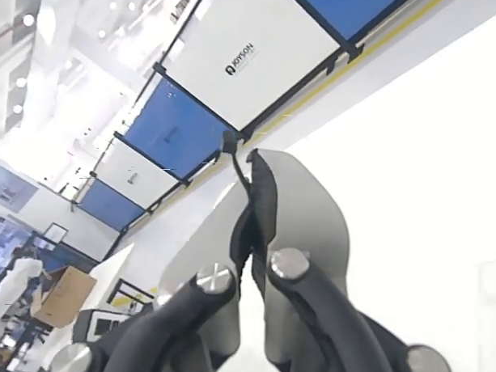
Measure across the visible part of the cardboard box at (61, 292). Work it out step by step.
Physical span ≈ 26.7 cm
Opposite edges: (44, 323), (76, 269)
Span in pixels = √((76 - 44)² + (323 - 269)²) = 63 px
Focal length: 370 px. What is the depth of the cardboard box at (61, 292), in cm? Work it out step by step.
Distance from the camera = focal length × physical span / span in pixels = 370 × 26.7 / 63 = 156.8 cm
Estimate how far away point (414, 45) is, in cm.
185.7
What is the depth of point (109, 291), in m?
1.516
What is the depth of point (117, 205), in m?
4.658
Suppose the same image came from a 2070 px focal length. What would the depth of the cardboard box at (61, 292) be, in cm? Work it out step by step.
Distance from the camera = focal length × physical span / span in pixels = 2070 × 26.7 / 63 = 877.3 cm
